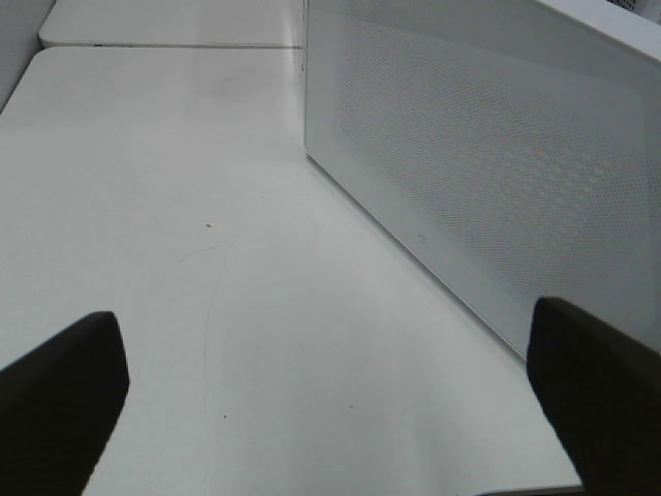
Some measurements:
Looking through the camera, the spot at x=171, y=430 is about 0.356 m away.
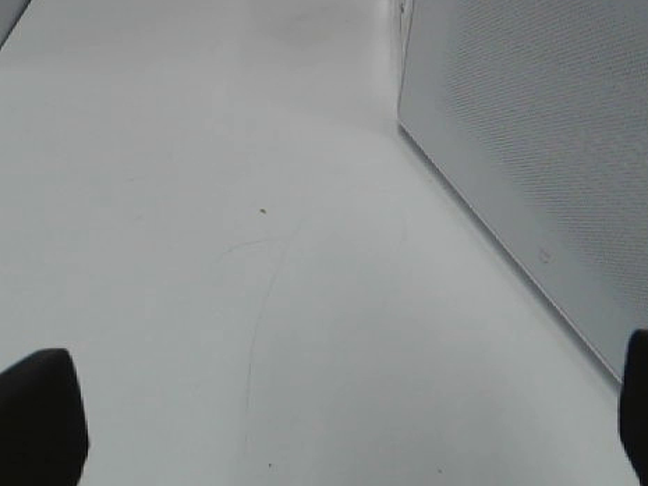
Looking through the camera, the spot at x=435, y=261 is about 0.472 m away.
